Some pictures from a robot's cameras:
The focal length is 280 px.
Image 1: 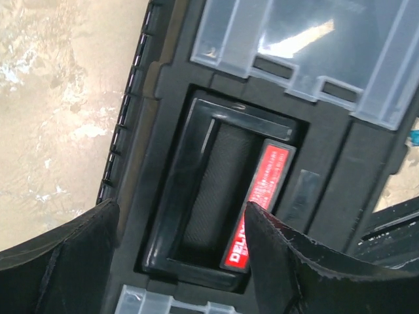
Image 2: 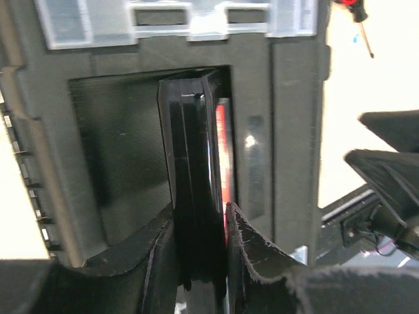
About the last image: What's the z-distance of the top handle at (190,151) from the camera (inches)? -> 4.3
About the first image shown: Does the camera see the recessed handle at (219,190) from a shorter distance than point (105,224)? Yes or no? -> no
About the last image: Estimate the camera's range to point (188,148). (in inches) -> 4.3
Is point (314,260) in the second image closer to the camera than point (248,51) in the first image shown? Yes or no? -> no
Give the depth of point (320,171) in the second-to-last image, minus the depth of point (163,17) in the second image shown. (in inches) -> 2.2
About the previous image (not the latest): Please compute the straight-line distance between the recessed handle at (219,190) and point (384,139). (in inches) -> 4.4
